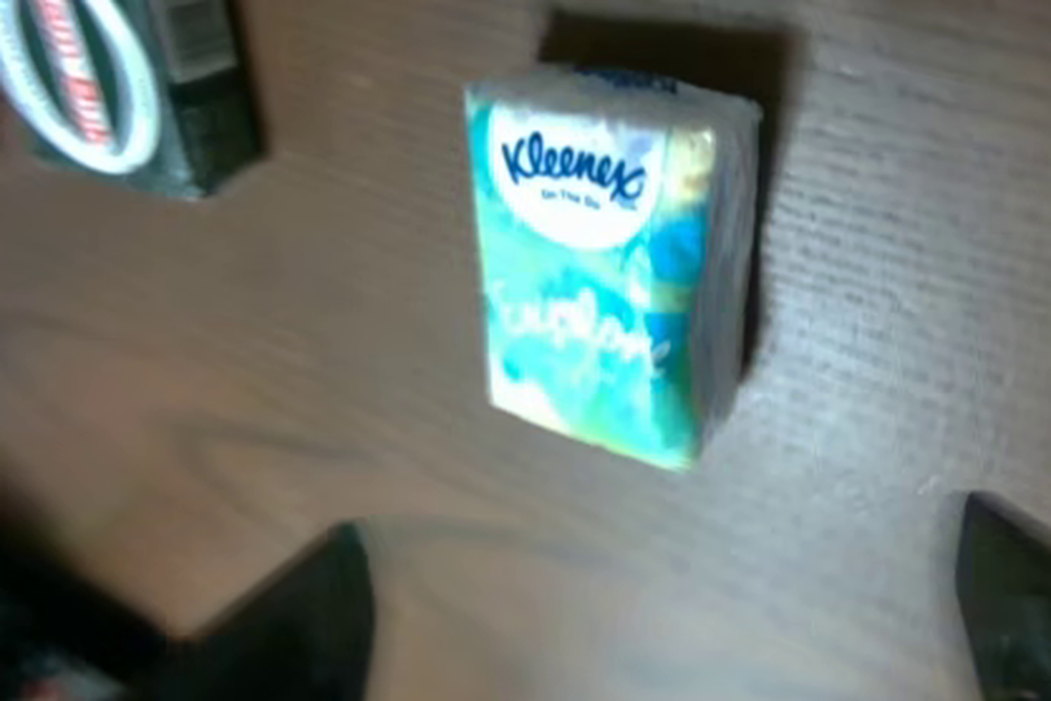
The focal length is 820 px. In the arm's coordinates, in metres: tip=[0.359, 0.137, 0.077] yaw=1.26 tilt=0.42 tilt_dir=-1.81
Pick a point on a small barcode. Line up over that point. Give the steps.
Small barcode: pixel (192, 18)
Spot straight below the gripper: (819, 275)
Error right in the image: about -0.148 m
Error up in the image: about 0.044 m
Image right, in the arm's axes = (cos(yaw), sin(yaw)) = (cos(1.26), sin(1.26)) = (0.306, 0.952)
Image up, in the arm's axes = (-sin(yaw), cos(yaw)) = (-0.952, 0.306)
Move = error right * image right + error up * image up = -0.148 * (0.306, 0.952) + 0.044 * (-0.952, 0.306) = (-0.087, -0.127) m
Target = tip + move = (0.359, 0.137) + (-0.087, -0.127) = (0.272, 0.010) m
Distance to move = sqrt((-0.087)^2 + (-0.127)^2) = 0.154 m
Lined up to begin with (within 0.02 m)? 0.154 >= 0.02, so no
